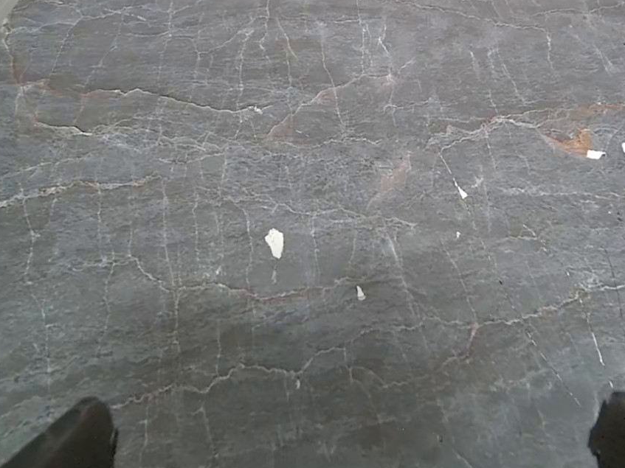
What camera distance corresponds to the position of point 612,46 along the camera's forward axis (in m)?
0.21

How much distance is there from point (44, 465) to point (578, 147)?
190 millimetres

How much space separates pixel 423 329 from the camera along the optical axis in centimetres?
16.1

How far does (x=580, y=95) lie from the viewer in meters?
0.20

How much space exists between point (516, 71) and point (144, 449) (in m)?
0.19

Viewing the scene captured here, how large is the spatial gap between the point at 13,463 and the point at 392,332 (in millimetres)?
103

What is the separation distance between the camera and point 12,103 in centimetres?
20.9

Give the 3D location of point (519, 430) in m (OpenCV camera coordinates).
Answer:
(0.061, 0.052, 0.148)

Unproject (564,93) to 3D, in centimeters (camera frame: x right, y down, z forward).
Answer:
(10.9, -5.7, 19.9)

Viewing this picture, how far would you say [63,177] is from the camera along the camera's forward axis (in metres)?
0.19

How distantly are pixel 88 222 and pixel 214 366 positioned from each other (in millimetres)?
68

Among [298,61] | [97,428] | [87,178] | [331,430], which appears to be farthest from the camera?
[298,61]

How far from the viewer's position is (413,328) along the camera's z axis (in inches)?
6.35

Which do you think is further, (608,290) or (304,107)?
(304,107)

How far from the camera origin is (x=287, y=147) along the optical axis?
0.19 m

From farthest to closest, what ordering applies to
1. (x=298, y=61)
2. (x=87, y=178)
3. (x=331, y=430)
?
(x=298, y=61) > (x=87, y=178) > (x=331, y=430)

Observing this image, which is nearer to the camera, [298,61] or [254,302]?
[254,302]

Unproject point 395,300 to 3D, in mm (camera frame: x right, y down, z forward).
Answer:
(28, 19, 165)

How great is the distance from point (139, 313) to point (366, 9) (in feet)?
0.52

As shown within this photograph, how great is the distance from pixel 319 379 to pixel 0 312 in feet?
0.34

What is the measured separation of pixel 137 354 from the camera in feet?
0.54

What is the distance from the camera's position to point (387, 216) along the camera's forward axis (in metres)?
0.18
